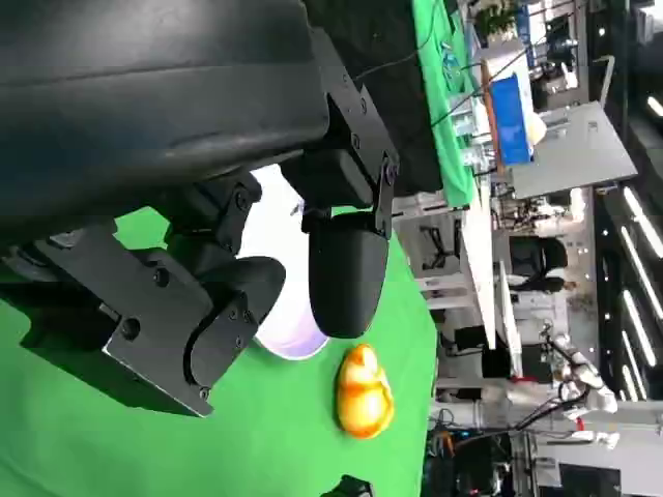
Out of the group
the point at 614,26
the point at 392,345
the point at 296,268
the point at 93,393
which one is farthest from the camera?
the point at 614,26

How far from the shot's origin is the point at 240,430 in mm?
312

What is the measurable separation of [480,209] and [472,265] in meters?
0.326

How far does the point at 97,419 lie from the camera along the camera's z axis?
217 millimetres

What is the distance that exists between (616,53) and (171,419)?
19.360 feet

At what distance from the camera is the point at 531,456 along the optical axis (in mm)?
2670

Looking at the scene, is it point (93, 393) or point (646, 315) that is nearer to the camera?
point (93, 393)

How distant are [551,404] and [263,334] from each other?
2.896m

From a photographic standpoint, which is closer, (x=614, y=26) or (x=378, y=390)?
(x=378, y=390)

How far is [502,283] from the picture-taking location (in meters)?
2.474

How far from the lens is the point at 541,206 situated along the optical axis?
4.187 m

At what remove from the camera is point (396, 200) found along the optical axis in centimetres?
120.4

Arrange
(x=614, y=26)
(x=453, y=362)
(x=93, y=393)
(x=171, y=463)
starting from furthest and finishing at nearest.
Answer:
(x=614, y=26)
(x=453, y=362)
(x=171, y=463)
(x=93, y=393)

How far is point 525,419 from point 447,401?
588 mm

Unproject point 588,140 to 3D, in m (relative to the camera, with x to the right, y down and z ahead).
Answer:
(0.881, -0.386, 1.415)

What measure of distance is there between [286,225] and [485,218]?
142.3 cm

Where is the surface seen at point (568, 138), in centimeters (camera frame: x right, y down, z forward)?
(83.6, -40.7, 146.3)

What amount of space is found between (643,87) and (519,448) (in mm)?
4384

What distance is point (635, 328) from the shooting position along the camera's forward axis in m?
4.134

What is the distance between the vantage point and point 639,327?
412.3 centimetres

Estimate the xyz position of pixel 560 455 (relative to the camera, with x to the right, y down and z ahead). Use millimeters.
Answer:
(1478, 1361, 2664)

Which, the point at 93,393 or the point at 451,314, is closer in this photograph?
the point at 93,393

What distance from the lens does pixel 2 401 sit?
18.1cm
